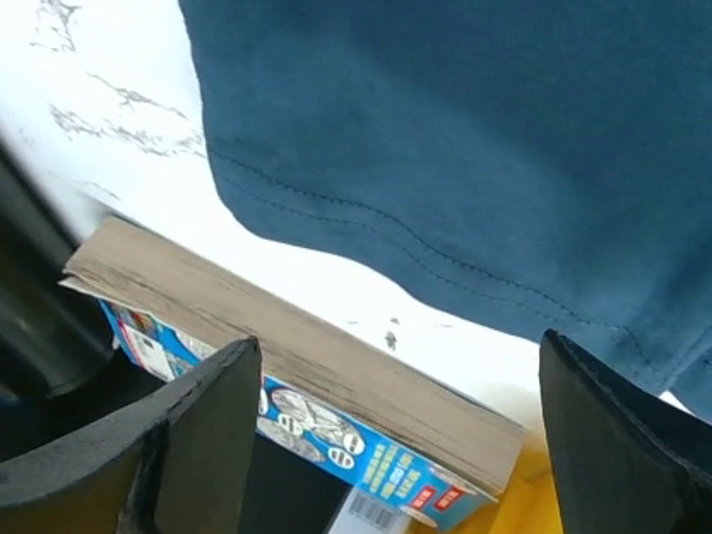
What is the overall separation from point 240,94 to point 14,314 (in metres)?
0.21

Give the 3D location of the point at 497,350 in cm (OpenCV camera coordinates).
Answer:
(4.8, 2.8, 22.7)

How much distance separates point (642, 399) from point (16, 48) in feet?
0.73

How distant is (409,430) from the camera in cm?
26.0

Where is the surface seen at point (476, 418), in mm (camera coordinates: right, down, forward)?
(48, 60, 263)

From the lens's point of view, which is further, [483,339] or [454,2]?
[483,339]

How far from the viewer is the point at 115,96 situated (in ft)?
0.72

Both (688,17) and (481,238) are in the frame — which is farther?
(481,238)

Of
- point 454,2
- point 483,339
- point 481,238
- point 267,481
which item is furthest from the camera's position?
point 267,481

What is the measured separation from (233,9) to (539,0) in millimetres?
67

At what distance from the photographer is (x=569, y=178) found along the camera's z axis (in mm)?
140

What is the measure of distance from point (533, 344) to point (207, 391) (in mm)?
130

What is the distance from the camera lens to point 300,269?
0.826ft

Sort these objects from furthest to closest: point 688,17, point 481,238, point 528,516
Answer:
point 528,516 → point 481,238 → point 688,17

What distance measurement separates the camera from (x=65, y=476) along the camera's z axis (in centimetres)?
7.6

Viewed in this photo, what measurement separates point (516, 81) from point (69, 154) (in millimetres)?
202

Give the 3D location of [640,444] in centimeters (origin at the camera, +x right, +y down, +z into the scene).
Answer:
(3.7, 2.3, 8.4)

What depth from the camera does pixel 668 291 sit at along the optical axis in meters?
0.15

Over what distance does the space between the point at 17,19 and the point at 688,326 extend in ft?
0.70

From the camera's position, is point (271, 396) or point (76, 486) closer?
point (76, 486)

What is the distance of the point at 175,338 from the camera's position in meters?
0.31

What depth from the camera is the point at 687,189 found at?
127 mm

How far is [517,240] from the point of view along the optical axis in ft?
0.53
